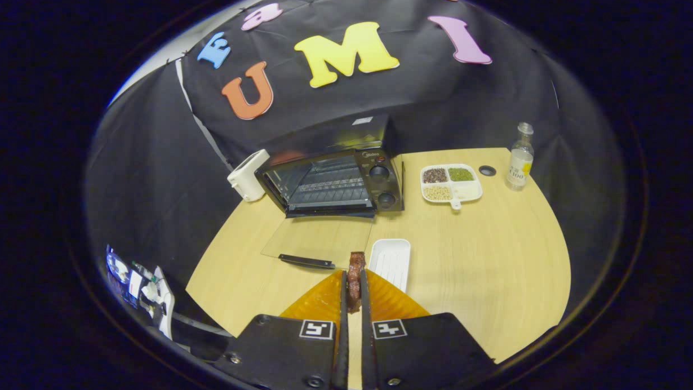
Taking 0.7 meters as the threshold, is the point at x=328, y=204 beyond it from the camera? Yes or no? No
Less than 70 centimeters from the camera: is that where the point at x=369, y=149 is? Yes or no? Yes
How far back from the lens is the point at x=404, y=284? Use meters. 0.253 meters
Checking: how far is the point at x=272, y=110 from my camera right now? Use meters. 0.679 meters
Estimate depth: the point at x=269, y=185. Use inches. 17.7 inches
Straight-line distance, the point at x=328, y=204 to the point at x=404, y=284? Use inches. 11.7 inches
